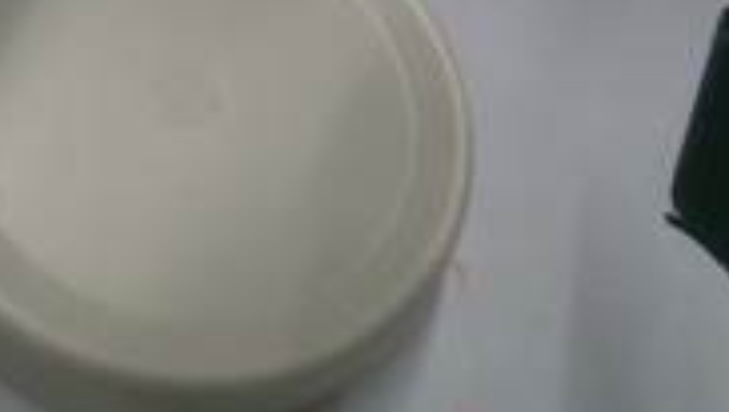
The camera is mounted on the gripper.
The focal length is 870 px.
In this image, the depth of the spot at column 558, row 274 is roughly one hundred forty-nine millimetres.
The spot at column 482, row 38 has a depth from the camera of one hundred sixty-four millimetres.
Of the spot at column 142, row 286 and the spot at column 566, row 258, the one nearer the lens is the spot at column 142, row 286.
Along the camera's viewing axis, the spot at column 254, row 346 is one hundred seven millimetres out.
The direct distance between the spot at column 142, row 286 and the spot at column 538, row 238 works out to seventy-one millimetres.
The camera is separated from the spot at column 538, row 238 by one hundred fifty-one millimetres.
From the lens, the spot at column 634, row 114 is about one hundred sixty-nine millimetres away.
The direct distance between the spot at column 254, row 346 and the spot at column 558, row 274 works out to sixty-one millimetres.
